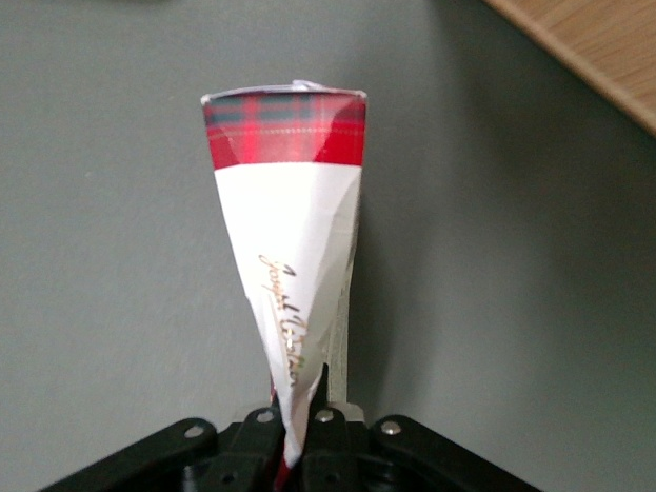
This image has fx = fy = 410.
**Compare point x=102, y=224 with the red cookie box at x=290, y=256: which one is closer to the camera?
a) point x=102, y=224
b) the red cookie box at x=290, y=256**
b

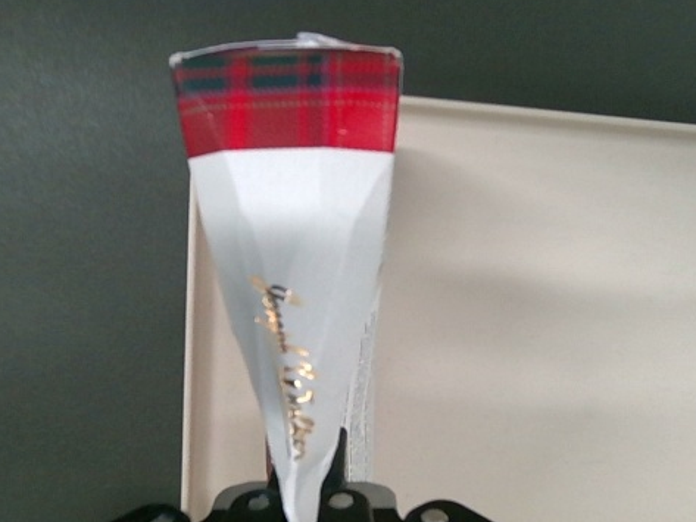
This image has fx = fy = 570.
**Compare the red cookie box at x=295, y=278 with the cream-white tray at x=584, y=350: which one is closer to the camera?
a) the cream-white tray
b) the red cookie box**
b

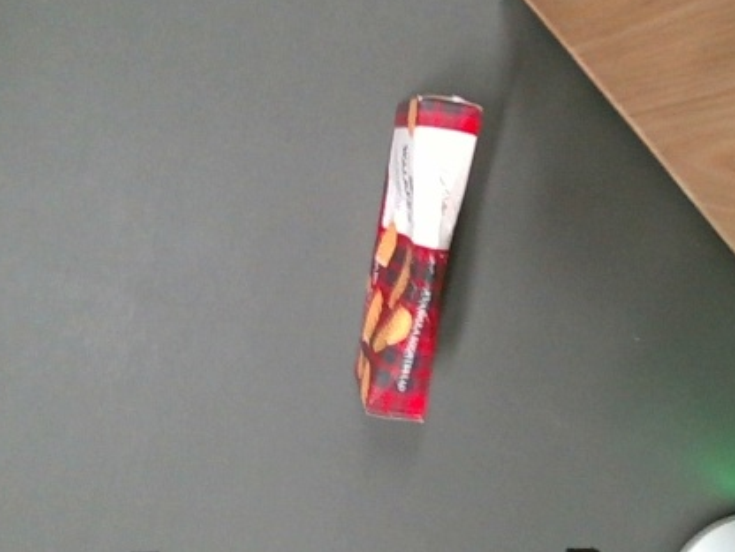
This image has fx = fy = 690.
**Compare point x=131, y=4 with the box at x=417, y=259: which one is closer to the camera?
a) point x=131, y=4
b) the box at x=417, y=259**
b

